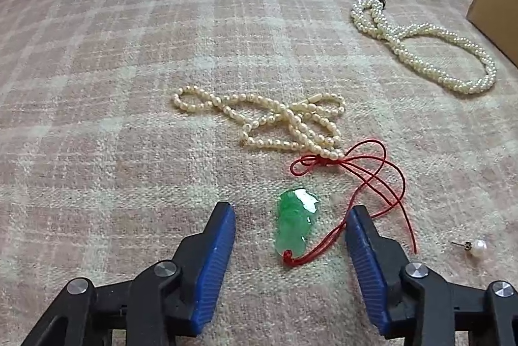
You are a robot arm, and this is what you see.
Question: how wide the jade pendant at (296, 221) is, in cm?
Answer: About 1.5 cm

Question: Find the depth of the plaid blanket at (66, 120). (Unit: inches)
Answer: About 5.2 in

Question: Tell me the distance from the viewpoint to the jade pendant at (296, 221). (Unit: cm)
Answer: About 12.0 cm

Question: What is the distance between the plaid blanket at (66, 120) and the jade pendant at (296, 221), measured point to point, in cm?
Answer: About 13.1 cm

